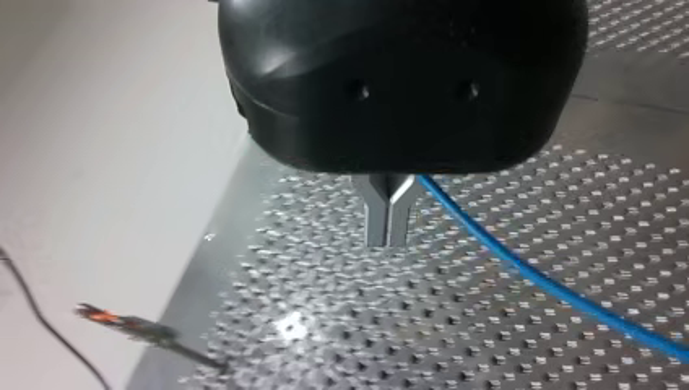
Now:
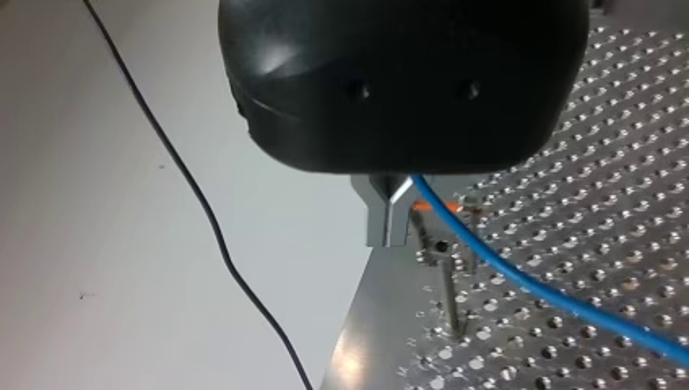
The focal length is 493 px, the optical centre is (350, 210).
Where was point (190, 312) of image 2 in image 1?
hidden
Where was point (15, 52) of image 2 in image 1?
out of view
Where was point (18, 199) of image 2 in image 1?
out of view
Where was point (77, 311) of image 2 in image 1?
out of view
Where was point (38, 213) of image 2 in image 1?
out of view
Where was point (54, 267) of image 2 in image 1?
out of view
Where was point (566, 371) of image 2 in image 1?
out of view
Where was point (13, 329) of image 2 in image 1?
out of view
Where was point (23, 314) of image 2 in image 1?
out of view
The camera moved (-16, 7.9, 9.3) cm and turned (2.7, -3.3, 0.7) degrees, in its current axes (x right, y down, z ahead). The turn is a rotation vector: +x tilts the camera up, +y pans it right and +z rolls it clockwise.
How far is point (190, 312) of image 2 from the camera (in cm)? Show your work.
In image 1: hidden, so can't triangulate
Depth ≈ 111.9 cm
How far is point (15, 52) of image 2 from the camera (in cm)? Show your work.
In image 1: out of view, so can't triangulate
Depth ≈ 185.6 cm
